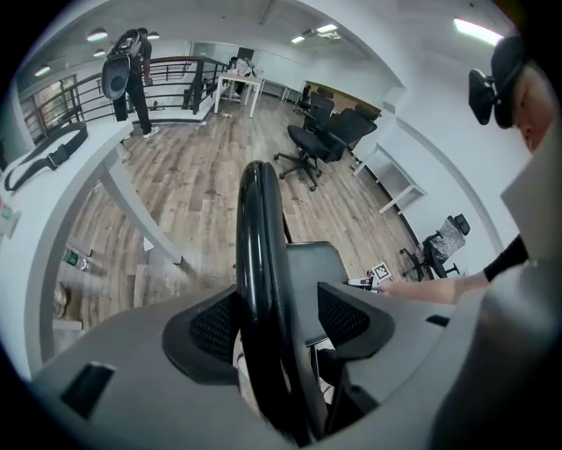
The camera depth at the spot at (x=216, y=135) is 1.52m.
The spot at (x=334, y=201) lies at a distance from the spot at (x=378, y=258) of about 0.86m.
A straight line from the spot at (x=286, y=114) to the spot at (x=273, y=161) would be 3.04m long.
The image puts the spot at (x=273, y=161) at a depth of 1.58m.
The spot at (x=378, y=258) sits 1.29m from the camera.
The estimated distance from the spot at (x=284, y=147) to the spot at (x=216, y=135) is 1.01m.
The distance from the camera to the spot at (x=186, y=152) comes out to 1.18m.
